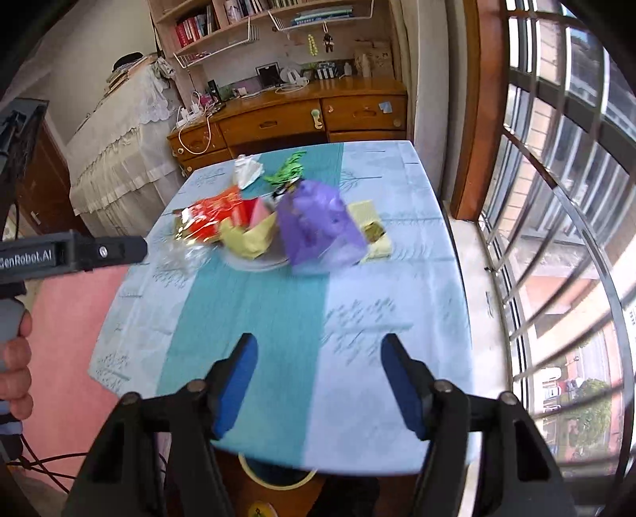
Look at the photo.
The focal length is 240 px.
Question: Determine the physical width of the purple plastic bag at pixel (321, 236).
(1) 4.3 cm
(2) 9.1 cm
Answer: 2

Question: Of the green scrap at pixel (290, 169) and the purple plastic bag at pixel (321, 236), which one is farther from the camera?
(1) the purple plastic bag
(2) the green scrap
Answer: 2

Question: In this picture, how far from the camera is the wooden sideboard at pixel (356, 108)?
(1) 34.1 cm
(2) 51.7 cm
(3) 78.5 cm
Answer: 3

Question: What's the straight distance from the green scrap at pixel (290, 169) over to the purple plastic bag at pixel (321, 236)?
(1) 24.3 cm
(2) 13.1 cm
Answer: 1

